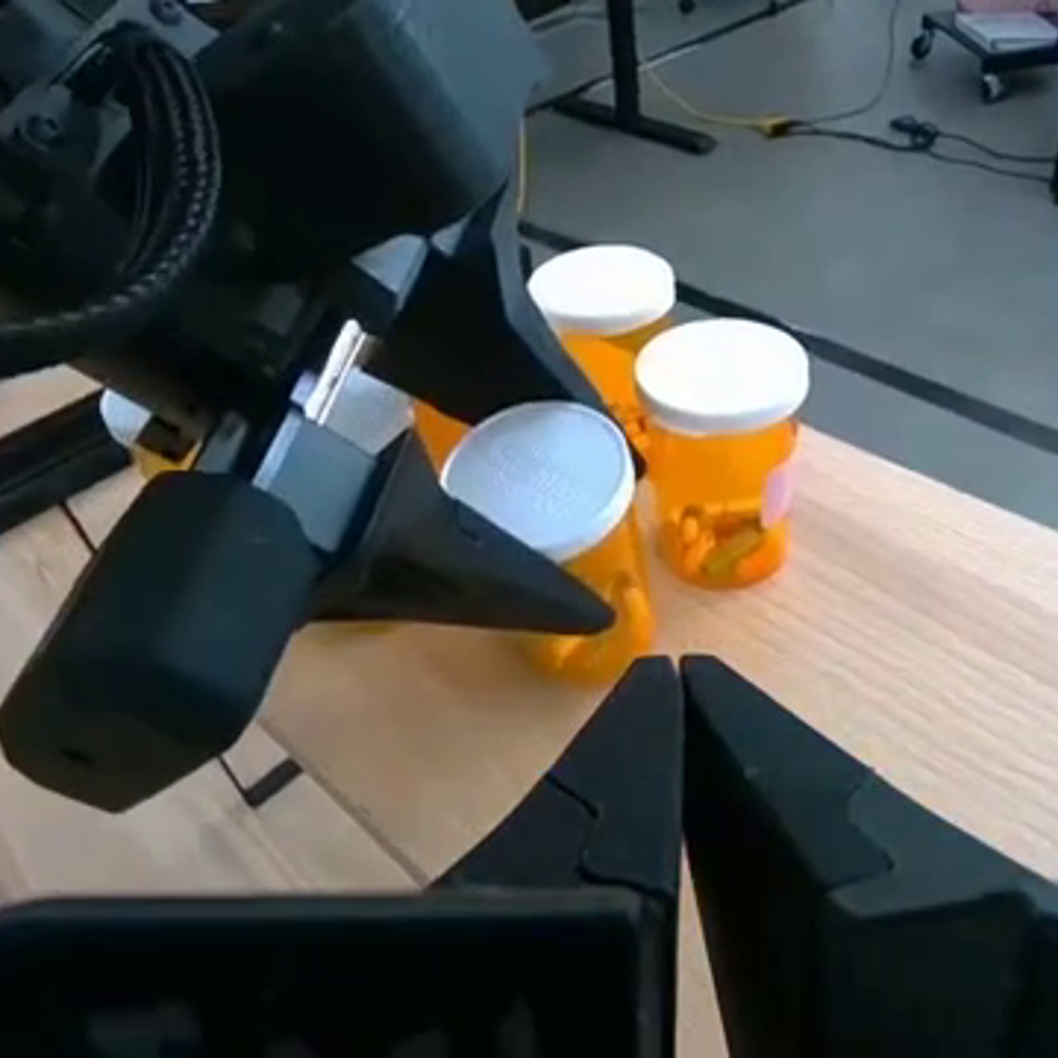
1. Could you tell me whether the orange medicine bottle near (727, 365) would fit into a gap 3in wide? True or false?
True.
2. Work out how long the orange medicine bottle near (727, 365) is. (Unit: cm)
7.5cm.
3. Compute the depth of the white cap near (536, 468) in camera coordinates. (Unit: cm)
23.8cm.
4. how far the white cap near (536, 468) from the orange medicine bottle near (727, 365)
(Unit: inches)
2.4in.
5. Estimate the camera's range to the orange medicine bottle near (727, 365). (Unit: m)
0.258m.
